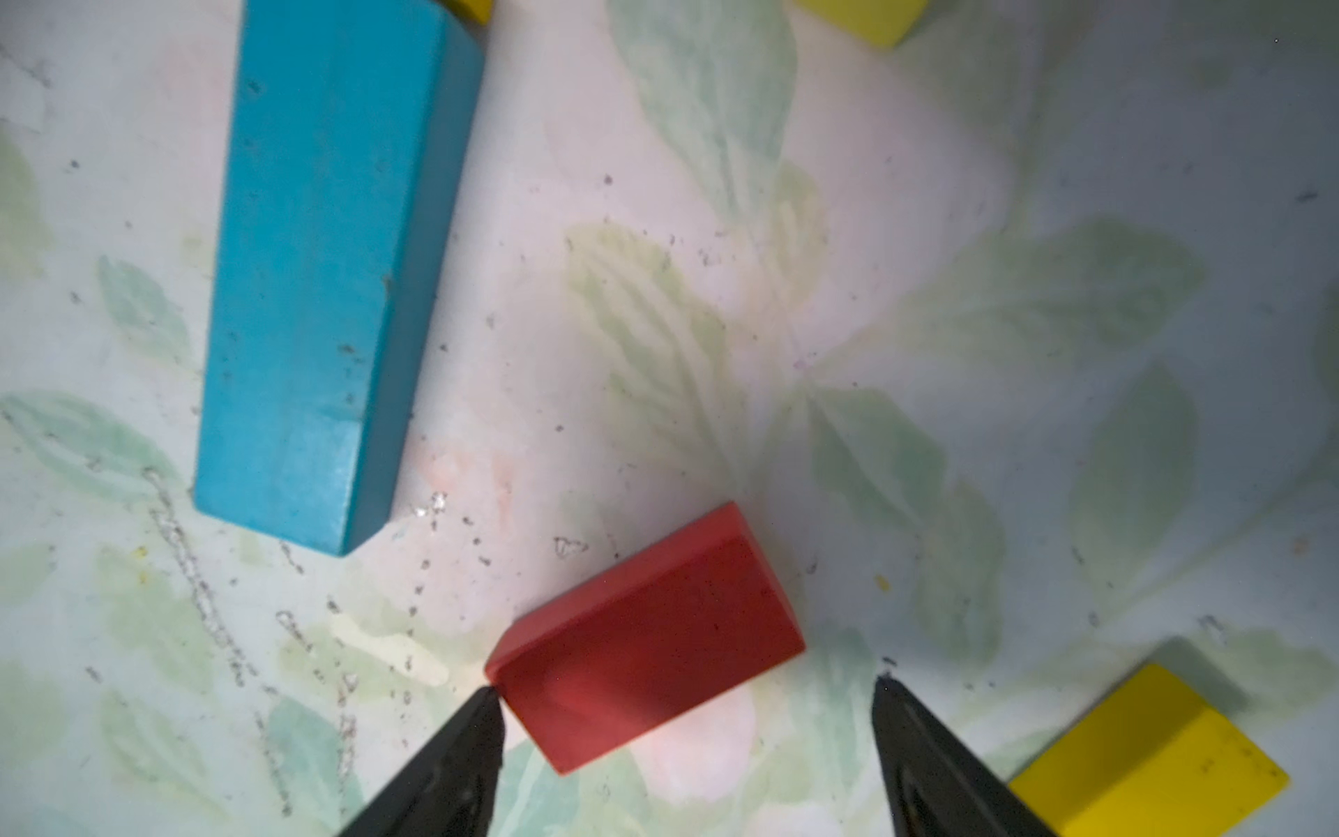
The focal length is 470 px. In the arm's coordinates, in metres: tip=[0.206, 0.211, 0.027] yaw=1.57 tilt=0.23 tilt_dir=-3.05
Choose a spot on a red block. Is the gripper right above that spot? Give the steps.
Red block: pixel (681, 623)
Going straight down, the gripper lands at: (673, 692)
Gap right in the image ≈ 0.002 m
Gap up in the image ≈ 0.015 m
Image right, in the arm's axes = (cos(yaw), sin(yaw)) = (cos(1.57), sin(1.57)) = (0.001, 1.000)
Image up, in the arm's axes = (-sin(yaw), cos(yaw)) = (-1.000, 0.001)
Move = gap right * image right + gap up * image up = 0.002 * (0.001, 1.000) + 0.015 * (-1.000, 0.001) = (-0.015, 0.002) m
New position = tip + move = (0.206, 0.211) + (-0.015, 0.002) = (0.191, 0.213) m
Distance to move = sqrt((-0.015)^2 + 0.002^2) = 0.015 m
Lined up (within 0.02 m)? 0.015 < 0.02, so yes
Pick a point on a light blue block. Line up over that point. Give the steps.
Light blue block: pixel (356, 94)
Going straight down, the gripper lands at: (673, 692)
Gap right in the image ≈ -0.050 m
Gap up in the image ≈ 0.101 m
Image right, in the arm's axes = (cos(yaw), sin(yaw)) = (cos(1.57), sin(1.57)) = (0.001, 1.000)
Image up, in the arm's axes = (-sin(yaw), cos(yaw)) = (-1.000, 0.001)
Move = gap right * image right + gap up * image up = -0.050 * (0.001, 1.000) + 0.101 * (-1.000, 0.001) = (-0.101, -0.050) m
New position = tip + move = (0.206, 0.211) + (-0.101, -0.050) = (0.105, 0.161) m
Distance to move = sqrt((-0.101)^2 + (-0.050)^2) = 0.113 m
Lined up already (within 0.02 m)? 0.113 >= 0.02, so no
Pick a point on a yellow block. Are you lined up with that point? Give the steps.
Yellow block: pixel (1155, 768)
Going straight down, the gripper lands at: (673, 692)
Gap right in the image ≈ 0.107 m
Gap up in the image ≈ -0.020 m
Image right, in the arm's axes = (cos(yaw), sin(yaw)) = (cos(1.57), sin(1.57)) = (0.001, 1.000)
Image up, in the arm's axes = (-sin(yaw), cos(yaw)) = (-1.000, 0.001)
Move = gap right * image right + gap up * image up = 0.107 * (0.001, 1.000) + (-0.020) * (-1.000, 0.001) = (0.020, 0.107) m
New position = tip + move = (0.206, 0.211) + (0.020, 0.107) = (0.226, 0.318) m
Distance to move = sqrt(0.020^2 + 0.107^2) = 0.109 m
Lined up (within 0.02 m)? 0.109 >= 0.02, so no
